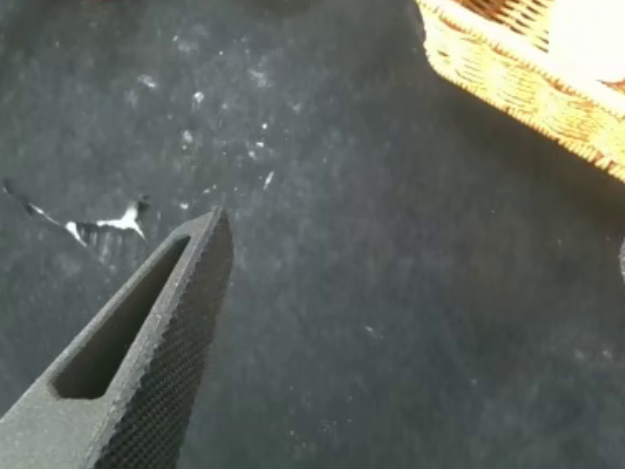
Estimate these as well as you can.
> does the surface at [269, 247] sit further than 30 inches away from the lens
No
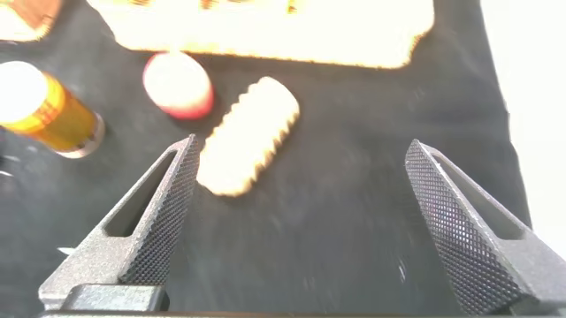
> does the surface at [65, 157] sit further than 30 inches away from the lens
No
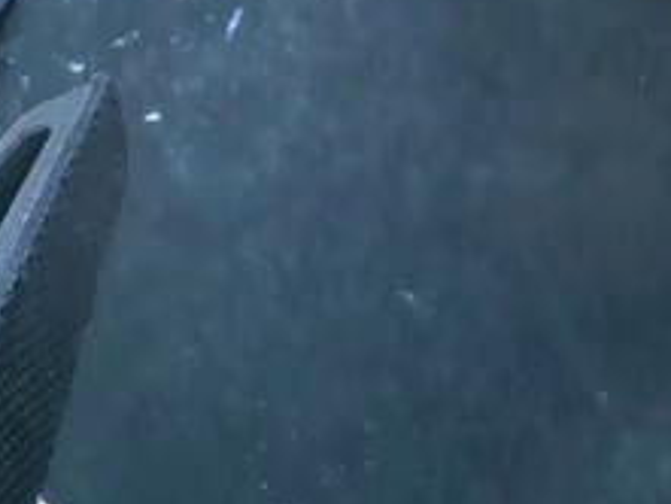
> does the surface at [554, 119] sit further than 15 inches away from the lens
No
